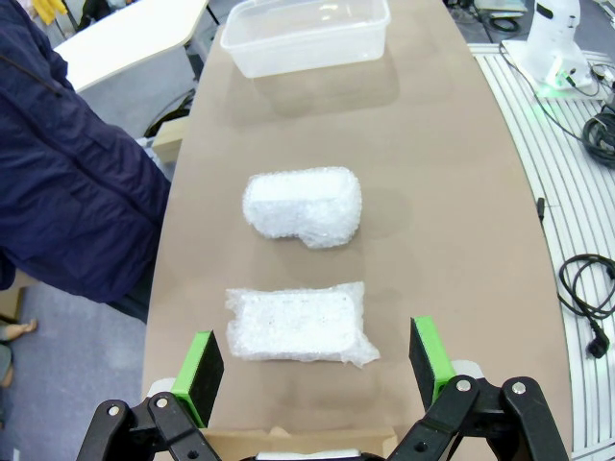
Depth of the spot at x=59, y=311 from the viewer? About 1.687 metres
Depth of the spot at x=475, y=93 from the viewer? About 0.556 metres
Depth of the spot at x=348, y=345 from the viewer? About 0.373 metres
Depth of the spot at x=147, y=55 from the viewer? About 0.845 metres
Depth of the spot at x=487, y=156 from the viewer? About 0.499 metres
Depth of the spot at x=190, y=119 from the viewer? About 0.664 metres
